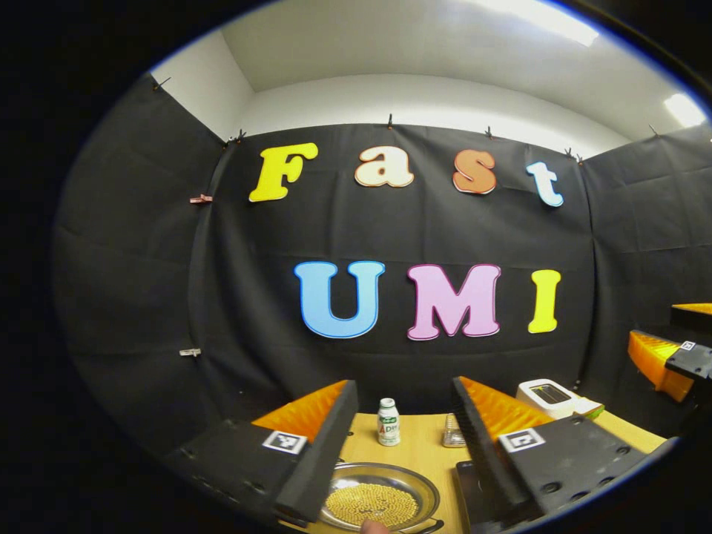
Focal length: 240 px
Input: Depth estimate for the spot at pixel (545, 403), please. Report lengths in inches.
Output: 14.3
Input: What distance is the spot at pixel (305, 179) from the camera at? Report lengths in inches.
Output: 38.5
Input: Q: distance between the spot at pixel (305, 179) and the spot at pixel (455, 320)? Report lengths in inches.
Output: 35.6
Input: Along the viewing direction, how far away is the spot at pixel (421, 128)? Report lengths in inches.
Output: 36.8
